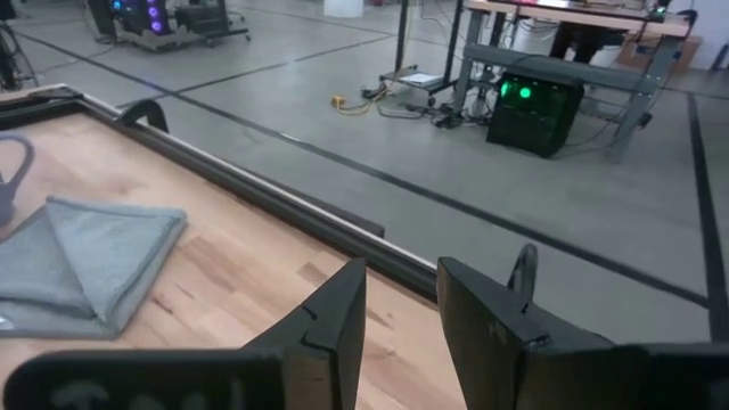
Lining my fingers up with the grey cloth at x=84, y=252 takes a sideways move of twenty-seven centimetres left.
Along the gripper's pointing direction, the grey cloth at x=84, y=252 lies ahead of the fingertips by twenty centimetres.
